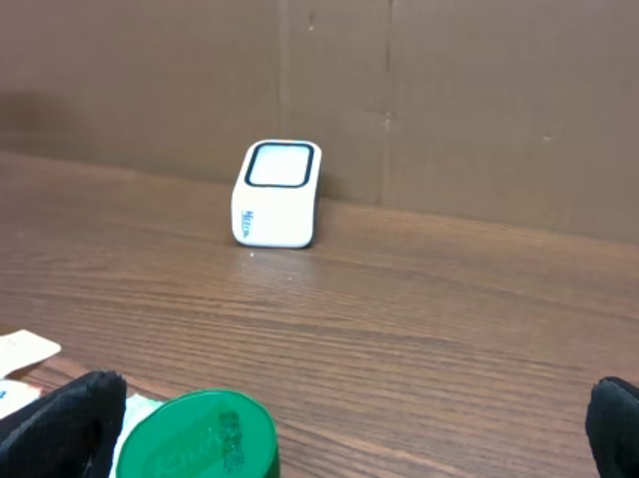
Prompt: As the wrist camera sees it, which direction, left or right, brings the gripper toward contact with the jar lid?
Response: left

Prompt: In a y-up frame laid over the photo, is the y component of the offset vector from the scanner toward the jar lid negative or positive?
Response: negative

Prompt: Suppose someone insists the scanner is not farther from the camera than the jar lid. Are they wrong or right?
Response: wrong

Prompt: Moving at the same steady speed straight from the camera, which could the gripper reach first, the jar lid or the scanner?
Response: the jar lid

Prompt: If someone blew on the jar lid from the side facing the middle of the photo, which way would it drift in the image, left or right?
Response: left

